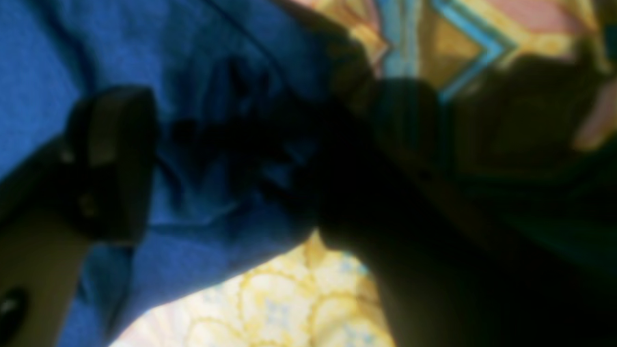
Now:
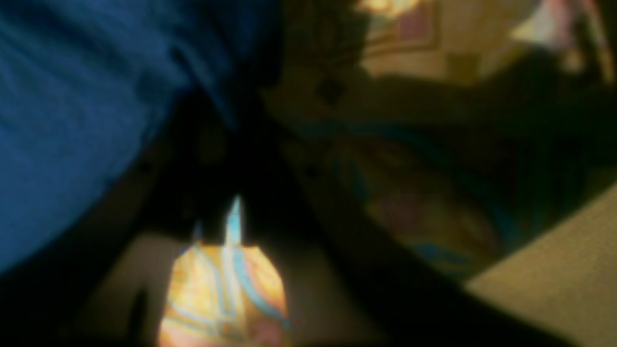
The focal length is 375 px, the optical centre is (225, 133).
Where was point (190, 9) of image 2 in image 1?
moved
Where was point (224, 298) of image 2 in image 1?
out of view
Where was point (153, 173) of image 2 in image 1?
on the gripper
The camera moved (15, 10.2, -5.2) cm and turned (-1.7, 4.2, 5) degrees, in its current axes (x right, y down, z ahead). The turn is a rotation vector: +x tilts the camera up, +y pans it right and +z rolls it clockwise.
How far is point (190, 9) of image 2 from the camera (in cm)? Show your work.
Same point in image 1: it moved, so can't triangulate
Estimated depth ≈ 10.9 cm
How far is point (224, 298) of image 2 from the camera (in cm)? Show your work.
Same point in image 1: out of view, so can't triangulate
Estimated depth ≈ 15.0 cm
